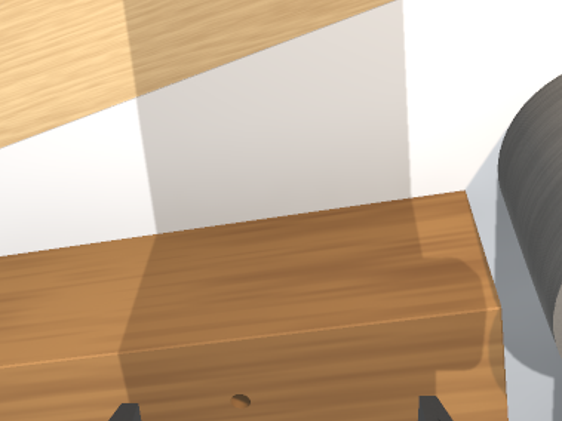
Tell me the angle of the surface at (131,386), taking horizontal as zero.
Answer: 0 deg
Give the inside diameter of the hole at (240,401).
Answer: 6 millimetres
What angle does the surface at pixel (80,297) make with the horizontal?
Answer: 90 deg
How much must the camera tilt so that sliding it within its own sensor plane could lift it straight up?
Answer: 58 deg
